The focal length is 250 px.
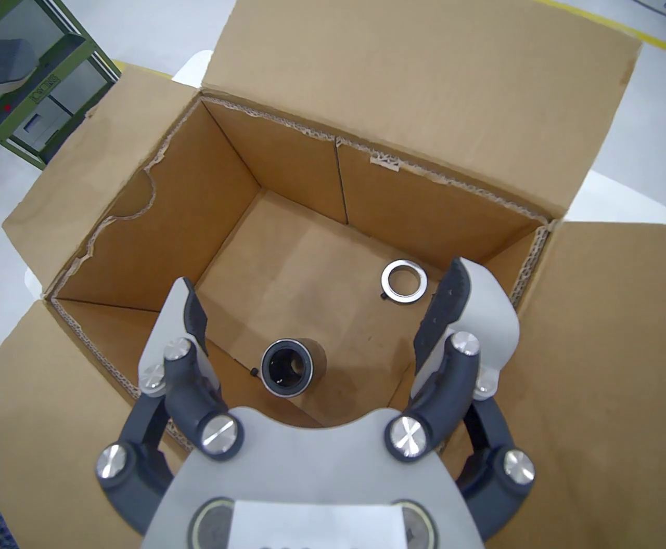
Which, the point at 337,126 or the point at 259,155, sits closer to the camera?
the point at 337,126

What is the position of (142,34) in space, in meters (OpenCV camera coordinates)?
(-1.435, -1.865, 1.806)

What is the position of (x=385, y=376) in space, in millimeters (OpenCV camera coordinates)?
(69, 122, 268)

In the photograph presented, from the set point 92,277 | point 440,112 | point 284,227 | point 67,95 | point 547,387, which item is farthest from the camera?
point 67,95

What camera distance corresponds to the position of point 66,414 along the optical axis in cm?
15.1

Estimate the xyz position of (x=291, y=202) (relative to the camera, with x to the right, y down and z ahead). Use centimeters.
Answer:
(-4.4, -8.8, 34.9)

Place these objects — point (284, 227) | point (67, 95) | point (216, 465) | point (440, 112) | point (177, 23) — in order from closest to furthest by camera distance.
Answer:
1. point (216, 465)
2. point (440, 112)
3. point (284, 227)
4. point (67, 95)
5. point (177, 23)

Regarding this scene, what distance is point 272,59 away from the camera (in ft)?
0.642

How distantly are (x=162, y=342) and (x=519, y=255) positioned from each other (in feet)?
0.641

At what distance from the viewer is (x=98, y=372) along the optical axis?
162 millimetres

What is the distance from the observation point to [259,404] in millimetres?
238

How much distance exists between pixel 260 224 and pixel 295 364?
192mm

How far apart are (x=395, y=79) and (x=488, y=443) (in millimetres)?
203

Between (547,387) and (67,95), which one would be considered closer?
(547,387)

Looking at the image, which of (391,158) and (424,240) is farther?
(424,240)

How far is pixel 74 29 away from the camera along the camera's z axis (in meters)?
1.007

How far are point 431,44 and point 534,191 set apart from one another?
11.7 cm

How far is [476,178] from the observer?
0.147m

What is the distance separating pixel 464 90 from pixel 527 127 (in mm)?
45

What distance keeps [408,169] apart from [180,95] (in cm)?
22.9

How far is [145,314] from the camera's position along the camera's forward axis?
27.4cm

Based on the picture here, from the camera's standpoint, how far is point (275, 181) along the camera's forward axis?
0.321m

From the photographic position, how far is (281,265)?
0.326m
